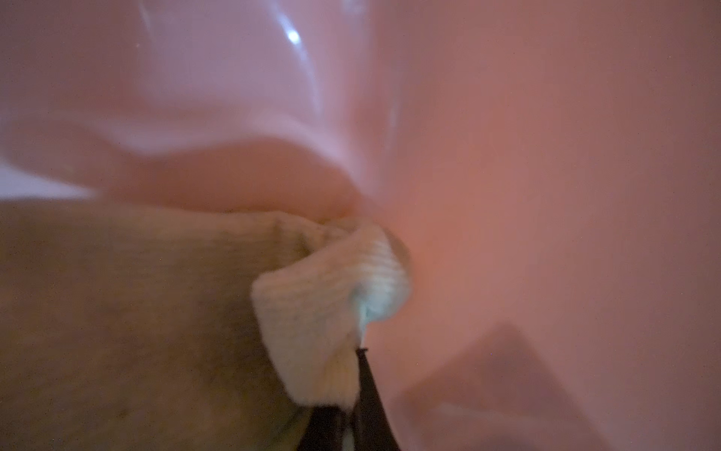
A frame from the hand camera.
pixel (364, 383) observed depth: 6.9 centimetres
